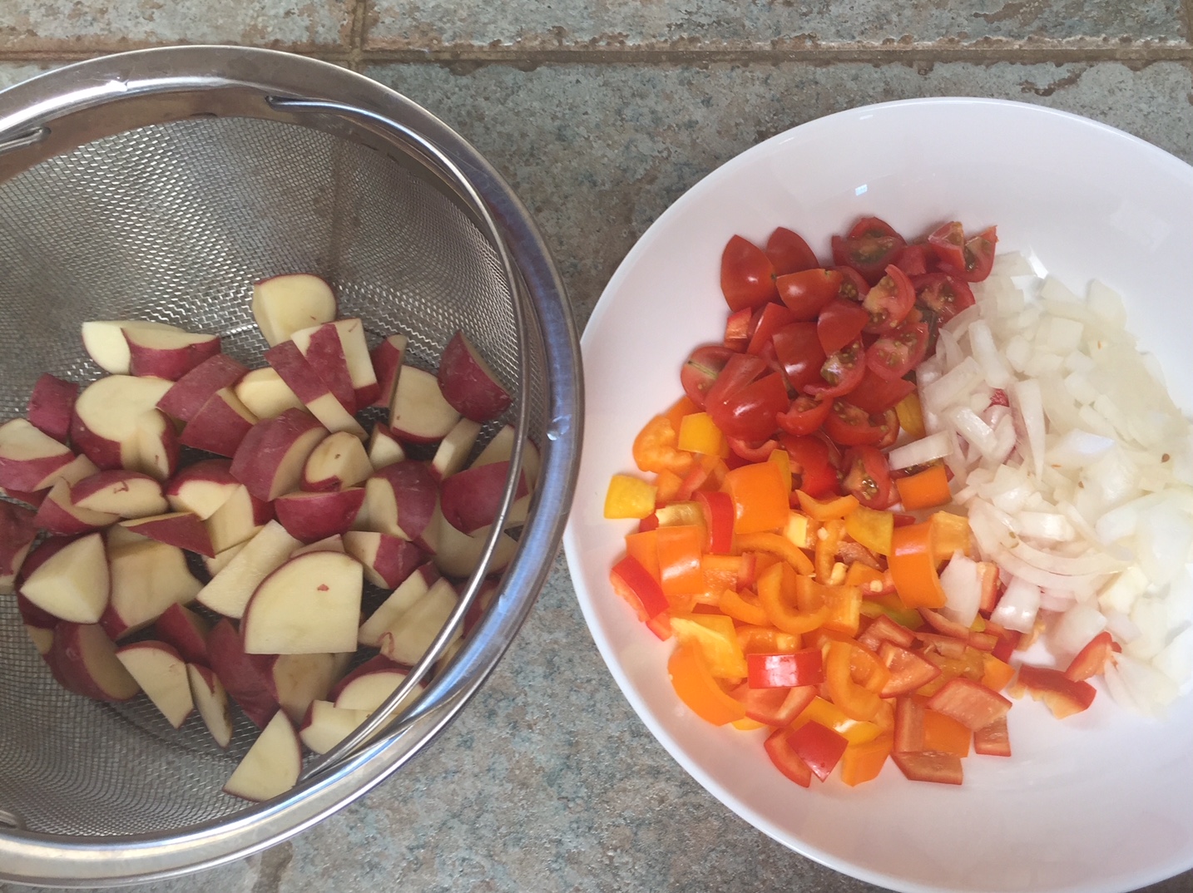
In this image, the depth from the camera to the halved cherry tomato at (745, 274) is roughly 0.309 m.
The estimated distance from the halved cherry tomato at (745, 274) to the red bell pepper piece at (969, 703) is 0.142 m.
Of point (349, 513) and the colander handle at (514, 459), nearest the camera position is the colander handle at (514, 459).
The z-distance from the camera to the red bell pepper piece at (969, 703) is 0.293 m.
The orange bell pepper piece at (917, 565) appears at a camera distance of 0.292 m.
